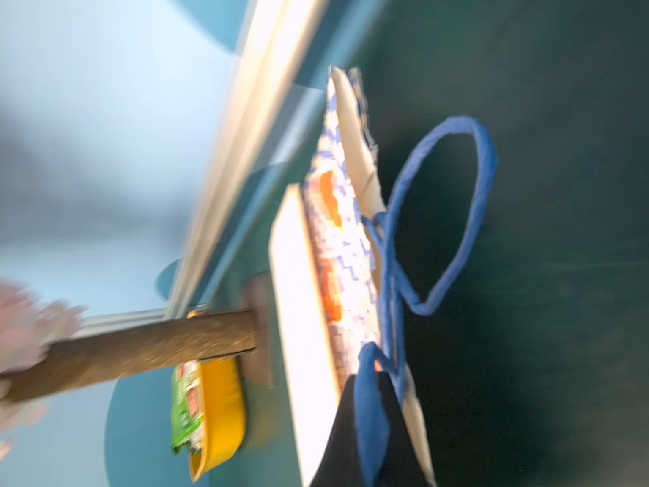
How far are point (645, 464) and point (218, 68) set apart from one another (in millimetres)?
371

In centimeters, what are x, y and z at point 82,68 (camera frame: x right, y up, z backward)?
(-20.4, 13.9, -26.2)

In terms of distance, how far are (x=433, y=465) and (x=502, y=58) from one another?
0.225m

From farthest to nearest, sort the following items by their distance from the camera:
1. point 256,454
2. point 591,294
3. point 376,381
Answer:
point 256,454 → point 591,294 → point 376,381

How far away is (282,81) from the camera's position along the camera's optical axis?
240 millimetres

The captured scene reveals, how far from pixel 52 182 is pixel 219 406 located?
36.6 centimetres

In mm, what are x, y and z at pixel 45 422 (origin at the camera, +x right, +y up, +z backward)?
(-589, -355, -698)

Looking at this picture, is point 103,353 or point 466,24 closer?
point 466,24

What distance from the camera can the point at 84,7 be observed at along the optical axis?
8.85 inches

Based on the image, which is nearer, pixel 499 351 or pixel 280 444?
pixel 499 351

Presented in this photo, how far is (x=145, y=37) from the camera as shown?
0.248 m

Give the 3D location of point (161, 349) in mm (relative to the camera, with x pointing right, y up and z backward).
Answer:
(-200, -122, -388)

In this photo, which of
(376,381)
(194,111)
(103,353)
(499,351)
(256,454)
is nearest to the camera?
(376,381)

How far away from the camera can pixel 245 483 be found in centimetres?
49.4

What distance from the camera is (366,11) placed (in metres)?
0.222

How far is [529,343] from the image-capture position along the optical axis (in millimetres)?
128

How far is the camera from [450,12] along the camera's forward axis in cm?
16.2

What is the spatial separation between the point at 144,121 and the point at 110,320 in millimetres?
653

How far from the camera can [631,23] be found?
0.094 m

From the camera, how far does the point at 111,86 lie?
0.920ft

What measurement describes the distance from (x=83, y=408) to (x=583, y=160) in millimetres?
980

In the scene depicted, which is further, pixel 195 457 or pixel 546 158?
pixel 195 457

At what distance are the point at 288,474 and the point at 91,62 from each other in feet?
1.443
